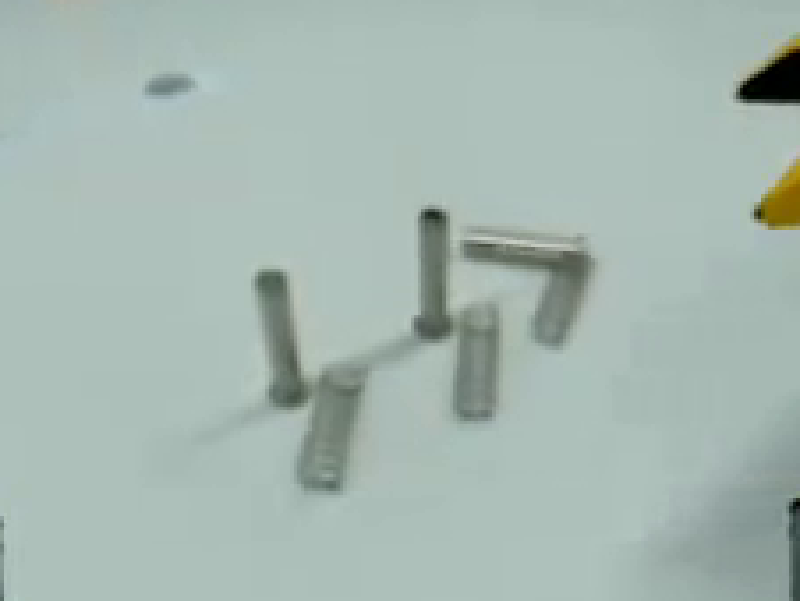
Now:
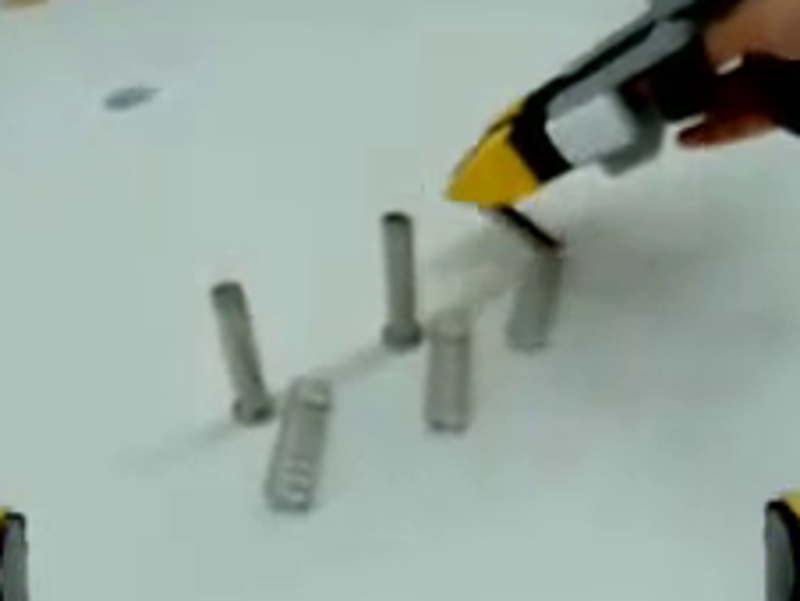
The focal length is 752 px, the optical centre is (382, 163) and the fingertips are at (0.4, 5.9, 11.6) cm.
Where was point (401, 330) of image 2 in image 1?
[432, 321]
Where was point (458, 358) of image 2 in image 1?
[486, 349]
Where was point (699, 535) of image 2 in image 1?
[716, 528]
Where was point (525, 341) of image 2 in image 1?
[551, 334]
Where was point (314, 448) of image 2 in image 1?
[344, 431]
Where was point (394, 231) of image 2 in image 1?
[430, 226]
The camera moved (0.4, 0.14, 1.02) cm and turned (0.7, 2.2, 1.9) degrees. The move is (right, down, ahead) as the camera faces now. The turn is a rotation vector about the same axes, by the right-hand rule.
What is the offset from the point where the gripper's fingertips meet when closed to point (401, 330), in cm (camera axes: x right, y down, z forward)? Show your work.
Match in image 1: (432, 321)
Lens distortion: small
Without the rotation = (432, 321) rotated by (-0.7, -2.2, -1.9) degrees = (409, 329)
Parallax in x = 409 - 401 = 8 px, too small to triangulate
Depth ~ 29.4 cm
Right of the camera ~ 0.8 cm
Down from the camera ~ 6.7 cm
From the fingertips = (right, down, depth) - fingertips = (0.8, 6.7, 29.4) - (0.4, 5.9, 11.6) = (0.4, 0.8, 17.8) cm
Is that point where the fingertips would close? no
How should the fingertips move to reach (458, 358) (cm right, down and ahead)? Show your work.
Match in image 1: (486, 349)
Lens distortion: small
Without the rotation = (486, 349) rotated by (-0.7, -2.2, -1.9) degrees = (463, 355)
Parallax in x = 463 - 458 = 5 px, too small to triangulate
Depth ~ 27.9 cm
Right of the camera ~ 2.9 cm
Down from the camera ~ 7.5 cm
From the fingertips = (right, down, depth) - fingertips = (2.9, 7.5, 27.9) - (0.4, 5.9, 11.6) = (2.5, 1.6, 16.3) cm
Is that point where the fingertips would close? no
